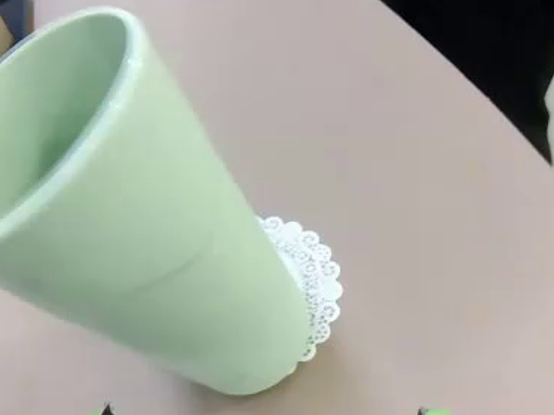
Camera-wise, the surface at <18, 365> or the surface at <440, 342>, which is closer? Use a full sentence.
Answer:
The nearer to the camera, of the surface at <18, 365> and the surface at <440, 342>, is the surface at <440, 342>.
Measure how far the surface at <18, 365> and the surface at <128, 158> are from each other. In cm, please. Use a full sentence.
Answer:
The surface at <18, 365> and the surface at <128, 158> sit about 23.2 centimetres from each other.
Along the viewing direction, how far away is the surface at <288, 380>? In cm, please. Use a full sentence.
Answer:
The estimated depth of the surface at <288, 380> from the camera is 24.1 centimetres.
Checking: how far is the surface at <437, 255> from the surface at <288, 380>? In cm, please. Use a full sentence.
Answer:
The Euclidean distance from the surface at <437, 255> to the surface at <288, 380> measures 9.6 centimetres.
Is the surface at <131, 106> at a shallower depth than the surface at <437, 255>? Reply YES or NO.
Answer:
YES.
